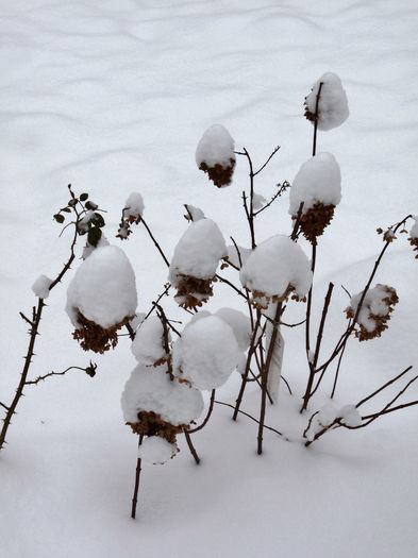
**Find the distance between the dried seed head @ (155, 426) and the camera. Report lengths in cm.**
131.2 cm, roughly.

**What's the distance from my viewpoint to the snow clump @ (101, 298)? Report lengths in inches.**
Its depth is about 45.0 in.

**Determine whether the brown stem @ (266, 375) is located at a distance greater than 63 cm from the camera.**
yes

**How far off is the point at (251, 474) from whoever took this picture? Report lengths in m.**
About 1.571 m from the camera.

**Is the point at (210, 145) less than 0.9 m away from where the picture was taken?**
no

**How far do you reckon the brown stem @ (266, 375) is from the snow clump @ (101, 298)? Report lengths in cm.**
I get 46.3 cm.

